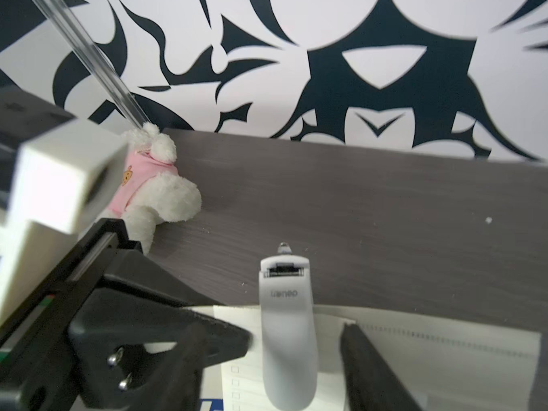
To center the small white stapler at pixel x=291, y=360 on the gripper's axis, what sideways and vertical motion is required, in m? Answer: right by 0.003 metres, down by 0.021 metres
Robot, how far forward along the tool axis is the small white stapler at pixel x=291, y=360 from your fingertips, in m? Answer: 0.005 metres
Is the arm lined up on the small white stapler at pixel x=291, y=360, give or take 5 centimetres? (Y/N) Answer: Y
